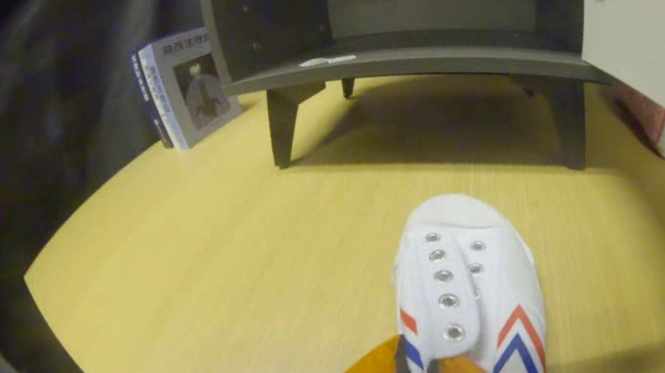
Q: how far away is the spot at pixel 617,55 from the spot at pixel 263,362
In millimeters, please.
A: Roughly 341 mm.
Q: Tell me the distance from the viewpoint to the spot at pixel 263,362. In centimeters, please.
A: About 19.2 cm.
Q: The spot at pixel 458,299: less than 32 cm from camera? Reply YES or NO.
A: YES
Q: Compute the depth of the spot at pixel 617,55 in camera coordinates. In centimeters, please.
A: Depth: 12.7 cm.
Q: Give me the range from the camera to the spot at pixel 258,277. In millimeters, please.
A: The depth is 261 mm.
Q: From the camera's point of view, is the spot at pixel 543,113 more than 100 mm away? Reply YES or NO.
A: YES
